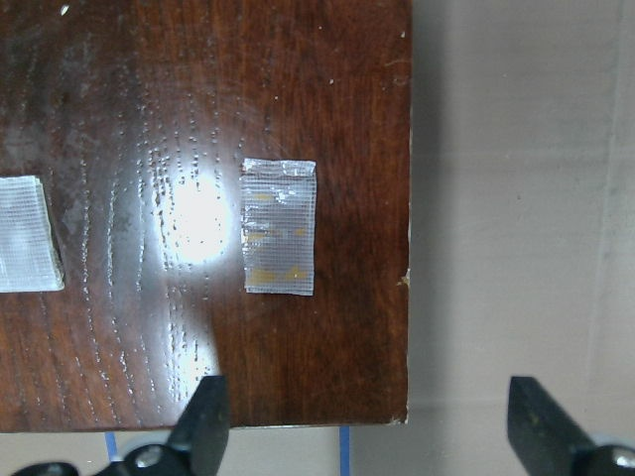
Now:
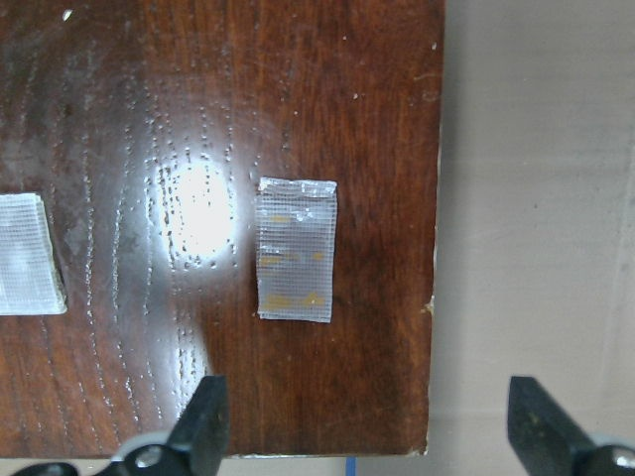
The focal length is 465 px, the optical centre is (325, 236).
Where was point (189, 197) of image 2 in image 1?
[178, 179]
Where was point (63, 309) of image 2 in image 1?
[61, 286]
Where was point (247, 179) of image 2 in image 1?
[232, 161]
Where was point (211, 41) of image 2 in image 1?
[197, 32]
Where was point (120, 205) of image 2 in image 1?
[114, 187]
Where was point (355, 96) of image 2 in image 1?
[331, 81]
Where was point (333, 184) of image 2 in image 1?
[313, 164]
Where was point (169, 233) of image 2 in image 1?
[160, 213]
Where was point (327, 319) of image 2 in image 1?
[310, 292]
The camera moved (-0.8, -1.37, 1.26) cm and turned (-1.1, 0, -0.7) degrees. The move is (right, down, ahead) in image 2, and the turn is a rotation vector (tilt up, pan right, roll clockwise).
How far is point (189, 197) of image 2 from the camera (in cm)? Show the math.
In image 1: (178, 179)
Lens distortion: small
Corrected for the turn = (178, 179) rotated by (1.1, 0, 0.7) degrees = (178, 168)
Parallax in y = 168 − 197 = -29 px
Pixels from centre = 168 − 236 = -68 px
Depth = (focal length × move down − pixels from centre × move ahead) / parallax = (465 × (-1.37) − (-68) × 1.26) / (-29) = (-637.05 − (-85.68)) / (-29) = -551.37 / (-29) = 19.0 cm
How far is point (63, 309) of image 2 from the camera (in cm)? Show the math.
In image 1: (61, 286)
Lens distortion: small
Corrected for the turn = (61, 286) rotated by (1.1, 0, 0.7) degrees = (61, 274)
Parallax in y = 274 − 309 = -35 px
Pixels from centre = 274 − 236 = 38 px
Depth = (focal length × move down − pixels from centre × move ahead) / parallax = (465 × (-1.37) − 38 × 1.26) / (-35) = (-637.05 − 47.88) / (-35) = -684.93 / (-35) = 19.6 cm
